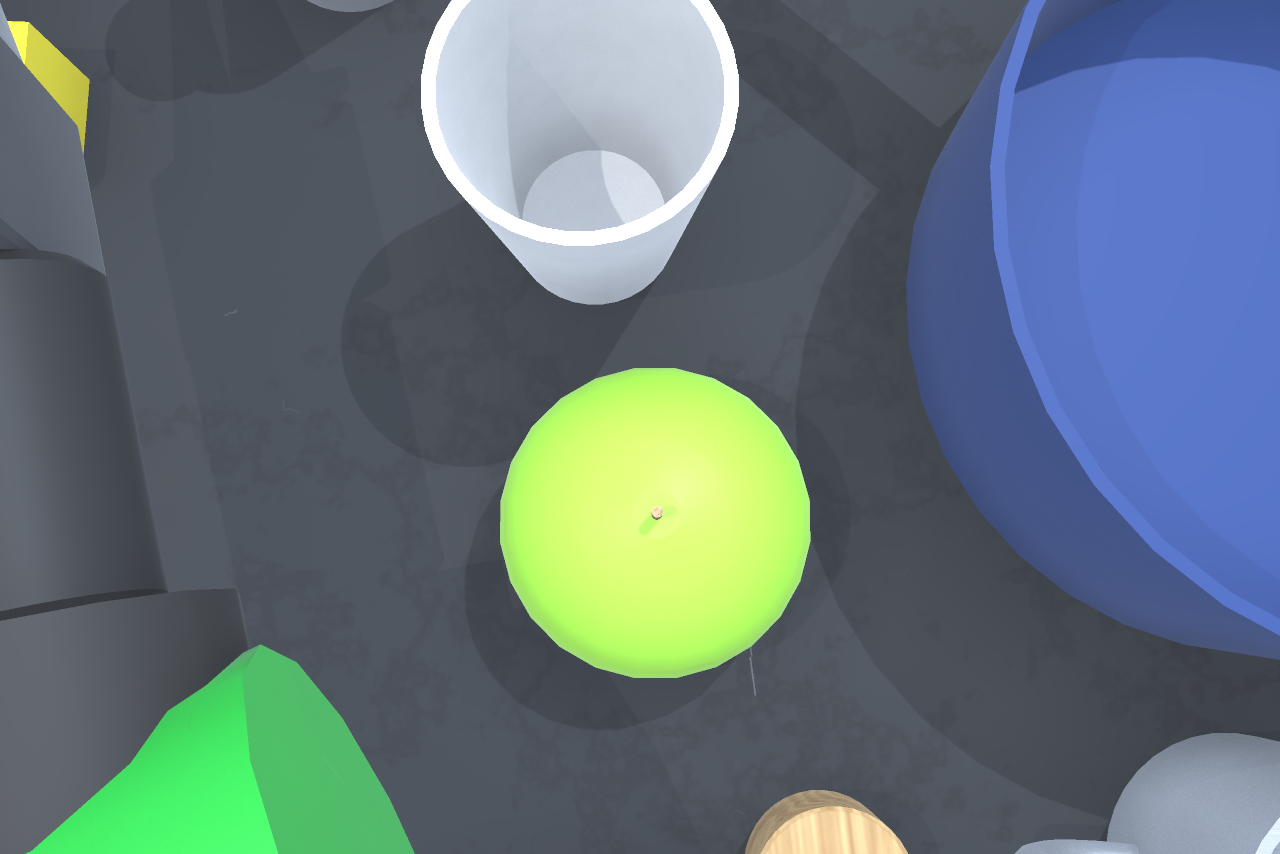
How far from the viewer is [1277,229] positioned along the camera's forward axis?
0.424 m

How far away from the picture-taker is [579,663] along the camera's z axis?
41.4cm

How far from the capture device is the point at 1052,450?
1.043 ft

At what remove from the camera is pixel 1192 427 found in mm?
417

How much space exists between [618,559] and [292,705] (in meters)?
0.094

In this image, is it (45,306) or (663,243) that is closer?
(45,306)

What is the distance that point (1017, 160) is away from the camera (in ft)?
1.397

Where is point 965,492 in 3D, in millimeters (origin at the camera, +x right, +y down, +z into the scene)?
(90, 18, 419)

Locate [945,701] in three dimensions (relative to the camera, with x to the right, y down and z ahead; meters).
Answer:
(0.083, 0.075, 0.413)

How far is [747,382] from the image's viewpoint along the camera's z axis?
1.387 feet

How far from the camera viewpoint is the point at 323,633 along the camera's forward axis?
41.5 centimetres

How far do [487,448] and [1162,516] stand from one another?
7.33 inches

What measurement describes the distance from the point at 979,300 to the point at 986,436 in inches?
1.78

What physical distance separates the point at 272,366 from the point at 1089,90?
242 millimetres

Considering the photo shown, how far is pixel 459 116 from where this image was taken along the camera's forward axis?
0.339m

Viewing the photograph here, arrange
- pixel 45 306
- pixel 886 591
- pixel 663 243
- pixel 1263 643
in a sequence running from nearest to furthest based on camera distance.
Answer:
pixel 45 306 < pixel 1263 643 < pixel 663 243 < pixel 886 591

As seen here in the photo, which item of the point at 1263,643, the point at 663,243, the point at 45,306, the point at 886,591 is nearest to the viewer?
the point at 45,306

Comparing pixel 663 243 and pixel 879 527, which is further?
pixel 879 527

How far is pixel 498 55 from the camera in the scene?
34.8cm

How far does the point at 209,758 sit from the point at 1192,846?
230 mm

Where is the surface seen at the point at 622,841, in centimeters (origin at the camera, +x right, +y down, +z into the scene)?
(-0.5, 11.2, 40.9)

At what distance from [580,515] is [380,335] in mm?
105

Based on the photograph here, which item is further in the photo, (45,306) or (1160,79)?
(1160,79)
